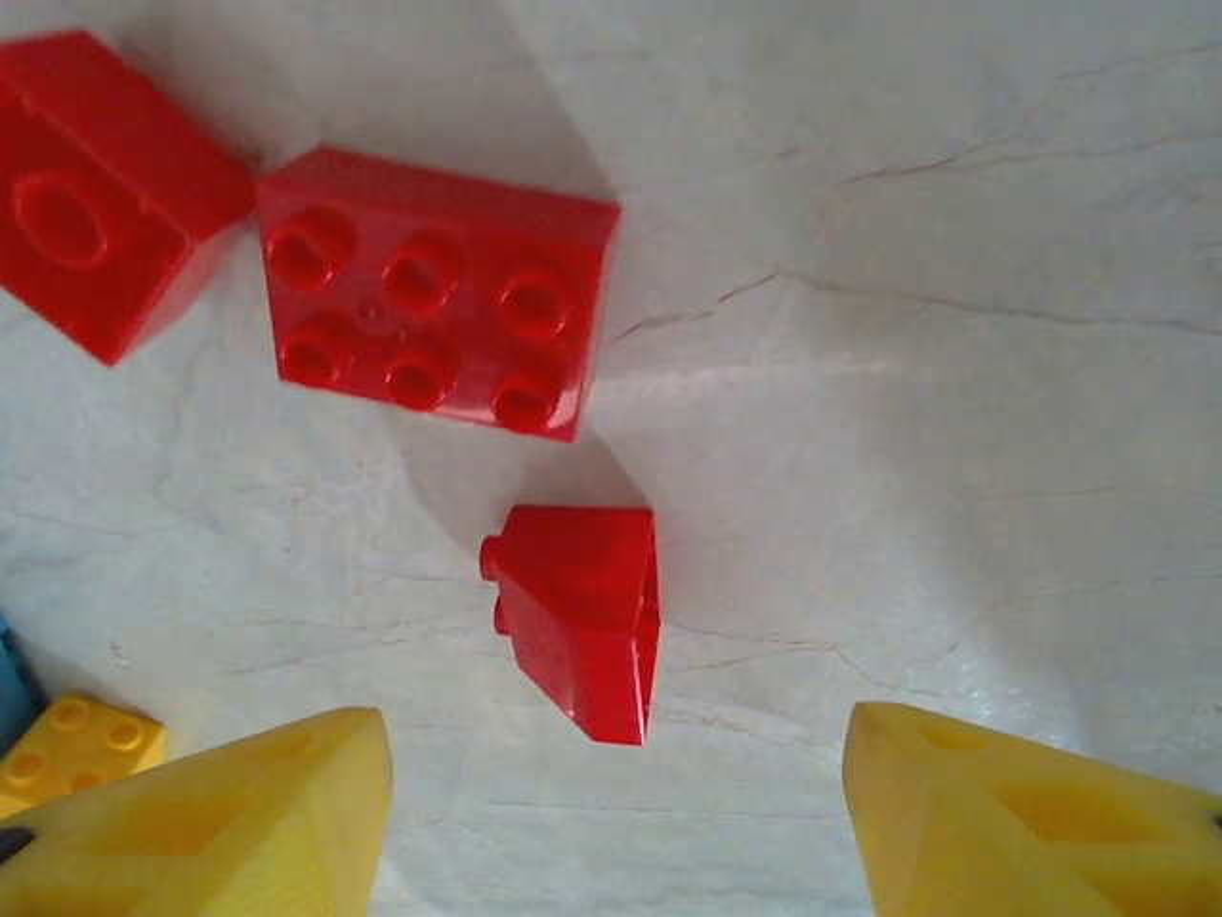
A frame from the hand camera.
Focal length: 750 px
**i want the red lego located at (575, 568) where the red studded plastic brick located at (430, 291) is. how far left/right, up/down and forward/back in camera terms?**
Left: 1.9 cm, then up: 4.2 cm, then back: 3.2 cm

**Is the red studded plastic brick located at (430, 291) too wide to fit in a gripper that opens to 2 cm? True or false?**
True

